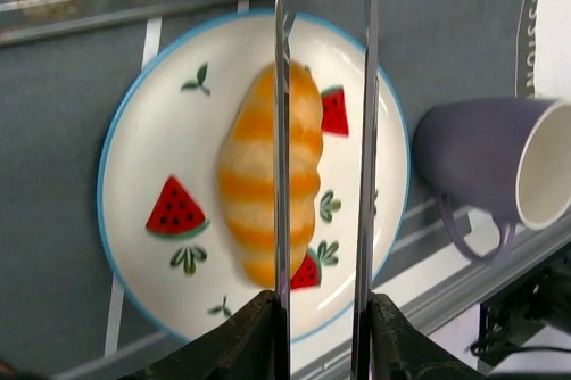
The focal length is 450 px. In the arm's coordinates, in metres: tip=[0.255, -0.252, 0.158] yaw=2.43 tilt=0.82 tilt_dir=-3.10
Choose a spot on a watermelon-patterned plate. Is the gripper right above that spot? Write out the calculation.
Watermelon-patterned plate: pixel (167, 241)
Spot straight below the gripper: (181, 214)
Gap right in the image ~ -0.010 m
Gap up in the image ~ -0.013 m
Image right, in the arm's axes = (cos(yaw), sin(yaw)) = (cos(2.43), sin(2.43)) = (-0.757, 0.653)
Image up, in the arm's axes = (-sin(yaw), cos(yaw)) = (-0.653, -0.757)
Move = gap right * image right + gap up * image up = -0.010 * (-0.757, 0.653) + (-0.013) * (-0.653, -0.757) = (0.016, 0.003) m
New position = tip + move = (0.255, -0.252) + (0.016, 0.003) = (0.271, -0.249) m
Length of the move = sqrt(0.016**2 + 0.003**2) = 0.016 m
Lined up (within 0.02 m)? 0.016 < 0.02, so yes
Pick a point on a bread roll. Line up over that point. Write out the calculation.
Bread roll: pixel (246, 167)
Spot straight below the gripper: (181, 214)
Gap right in the image ~ 0.026 m
Gap up in the image ~ 0.028 m
Image right, in the arm's axes = (cos(yaw), sin(yaw)) = (cos(2.43), sin(2.43)) = (-0.757, 0.653)
Image up, in the arm's axes = (-sin(yaw), cos(yaw)) = (-0.653, -0.757)
Move = gap right * image right + gap up * image up = 0.026 * (-0.757, 0.653) + 0.028 * (-0.653, -0.757) = (-0.038, -0.004) m
New position = tip + move = (0.255, -0.252) + (-0.038, -0.004) = (0.217, -0.256) m
Length of the move = sqrt((-0.038)**2 + (-0.004)**2) = 0.038 m
Lined up already (within 0.02 m)? 0.038 >= 0.02, so no
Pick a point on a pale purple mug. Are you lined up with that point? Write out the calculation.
Pale purple mug: pixel (505, 157)
Spot straight below the gripper: (181, 214)
Gap right in the image ~ 0.172 m
Gap up in the image ~ 0.027 m
Image right, in the arm's axes = (cos(yaw), sin(yaw)) = (cos(2.43), sin(2.43)) = (-0.757, 0.653)
Image up, in the arm's axes = (-sin(yaw), cos(yaw)) = (-0.653, -0.757)
Move = gap right * image right + gap up * image up = 0.172 * (-0.757, 0.653) + 0.027 * (-0.653, -0.757) = (-0.148, 0.092) m
New position = tip + move = (0.255, -0.252) + (-0.148, 0.092) = (0.107, -0.160) m
Length of the move = sqrt((-0.148)**2 + 0.092**2) = 0.174 m
Lined up (within 0.02 m)? 0.174 >= 0.02, so no
